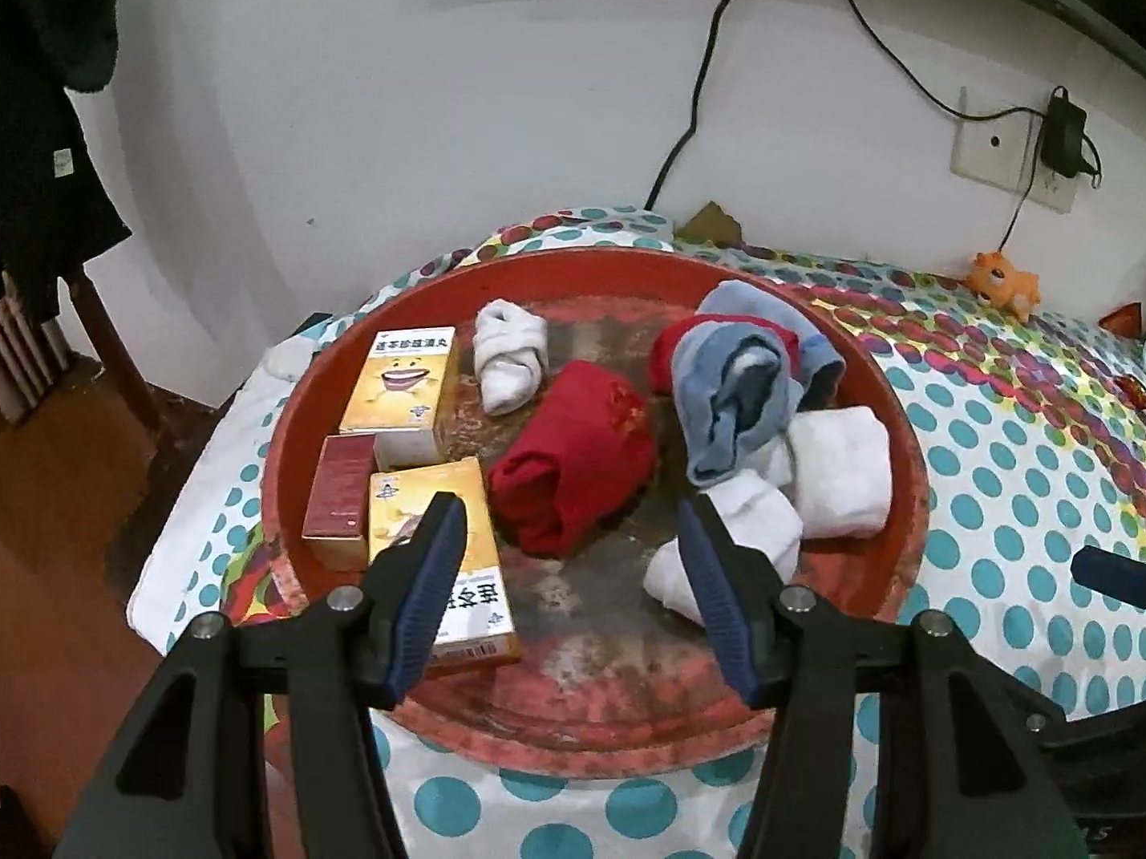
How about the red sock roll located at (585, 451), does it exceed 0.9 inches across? yep
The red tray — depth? 6.1 inches or so.
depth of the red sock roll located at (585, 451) The red sock roll located at (585, 451) sits about 7.4 inches away.
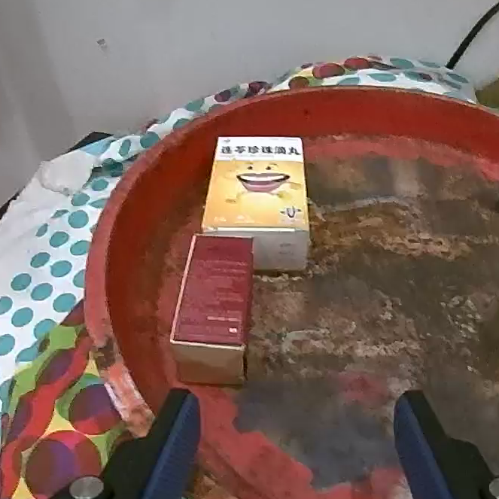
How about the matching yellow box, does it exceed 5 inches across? nope
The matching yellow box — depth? 9.4 inches or so.
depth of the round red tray The round red tray sits about 9.1 inches away.
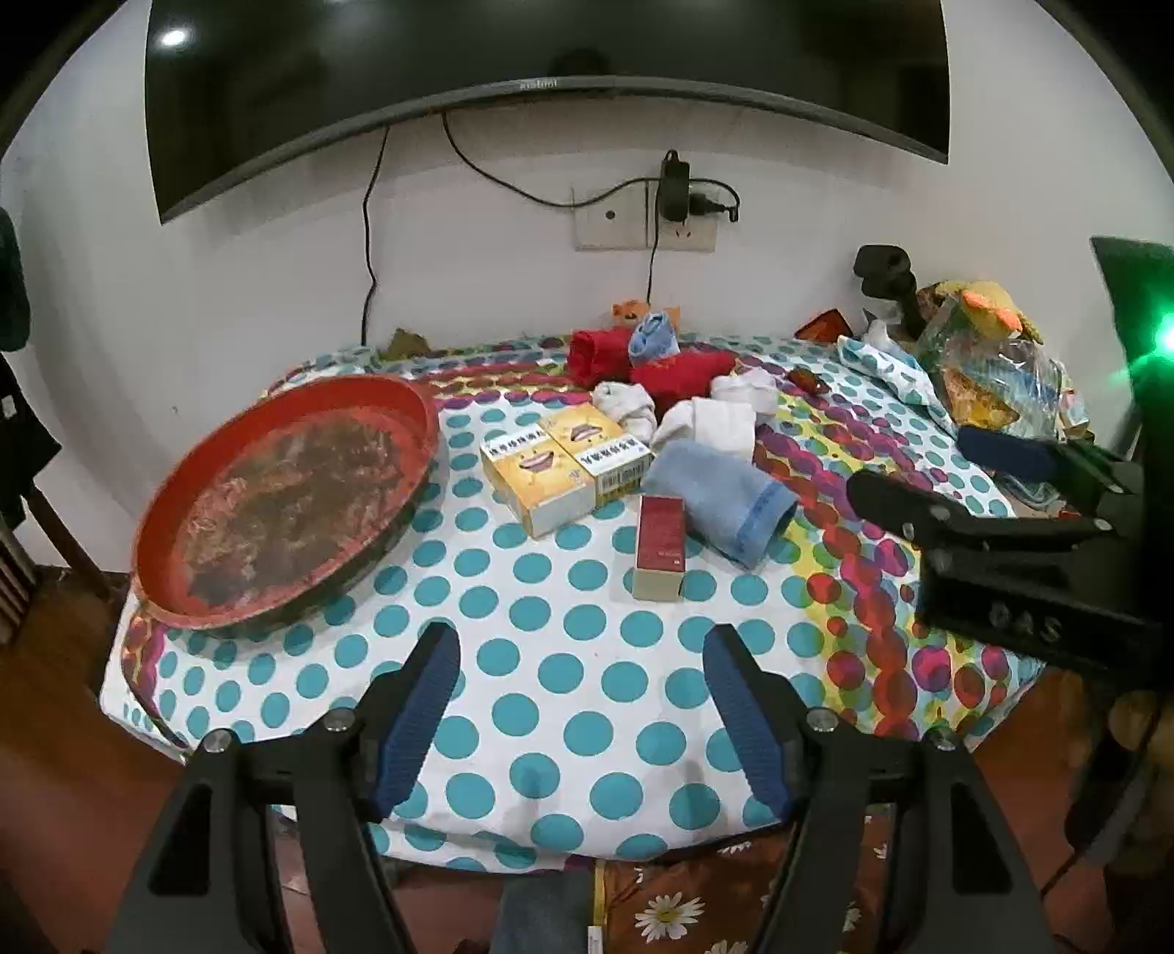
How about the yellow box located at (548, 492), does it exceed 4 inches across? nope
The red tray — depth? 13.3 inches or so.
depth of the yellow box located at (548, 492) The yellow box located at (548, 492) sits about 11.5 inches away.
